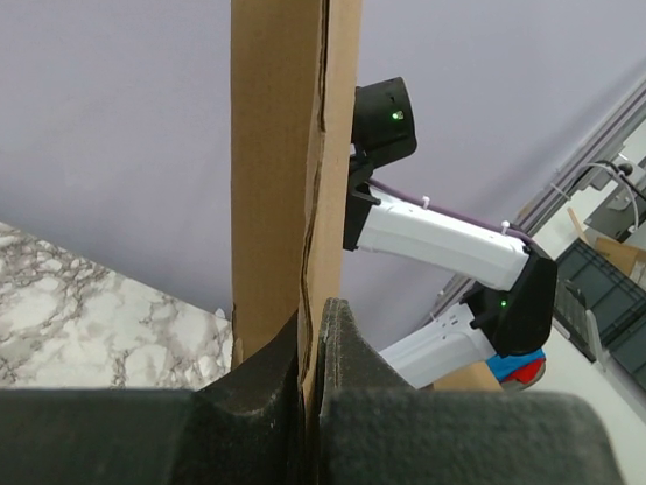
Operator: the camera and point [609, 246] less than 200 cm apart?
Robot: No
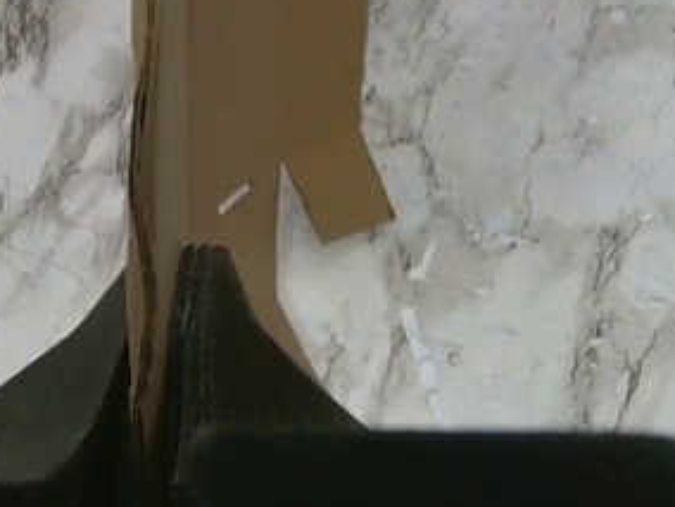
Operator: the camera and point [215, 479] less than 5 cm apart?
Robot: Yes
